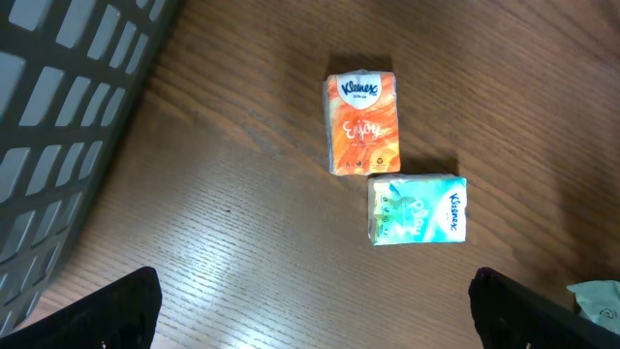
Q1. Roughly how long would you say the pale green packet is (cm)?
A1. 7.3cm

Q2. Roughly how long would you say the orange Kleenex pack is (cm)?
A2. 7.6cm

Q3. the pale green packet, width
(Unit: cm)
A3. 5.1cm

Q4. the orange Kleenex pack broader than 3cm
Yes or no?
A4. yes

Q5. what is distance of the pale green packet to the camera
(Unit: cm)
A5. 23.7cm

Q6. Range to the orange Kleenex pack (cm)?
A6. 22.9cm

